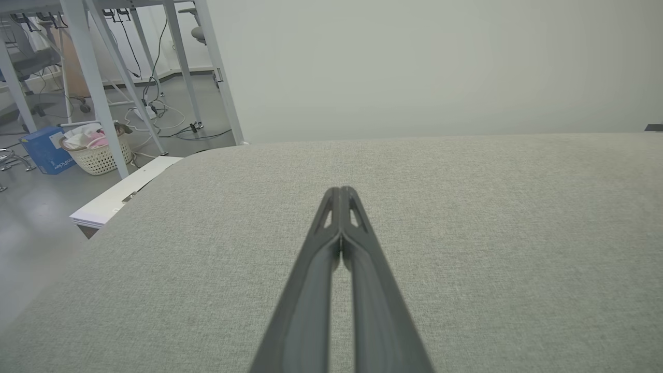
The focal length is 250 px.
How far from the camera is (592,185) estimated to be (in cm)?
30.7

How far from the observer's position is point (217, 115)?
5.748 feet

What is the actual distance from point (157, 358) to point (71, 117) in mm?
2735

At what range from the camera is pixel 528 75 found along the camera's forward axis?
1.955ft

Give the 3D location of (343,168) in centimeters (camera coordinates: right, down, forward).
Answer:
(1.6, -1.3, 38.1)

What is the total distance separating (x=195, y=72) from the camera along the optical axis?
267.2 cm

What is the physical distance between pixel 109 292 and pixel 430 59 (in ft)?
2.30

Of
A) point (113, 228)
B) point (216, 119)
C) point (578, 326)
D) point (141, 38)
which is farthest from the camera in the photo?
point (141, 38)

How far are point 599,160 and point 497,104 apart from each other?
32.8cm

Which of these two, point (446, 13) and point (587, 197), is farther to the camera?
point (446, 13)

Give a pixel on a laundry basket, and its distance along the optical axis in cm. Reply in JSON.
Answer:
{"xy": [98, 150], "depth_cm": 113.1}

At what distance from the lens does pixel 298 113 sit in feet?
2.32

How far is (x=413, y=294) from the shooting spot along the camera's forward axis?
214 millimetres

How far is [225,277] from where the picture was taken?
0.24 m

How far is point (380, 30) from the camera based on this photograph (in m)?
0.57

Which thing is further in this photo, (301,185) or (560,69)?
(560,69)

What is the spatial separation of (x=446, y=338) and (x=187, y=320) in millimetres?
213

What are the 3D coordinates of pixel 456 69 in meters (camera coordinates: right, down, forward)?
(0.298, -0.258, 0.603)
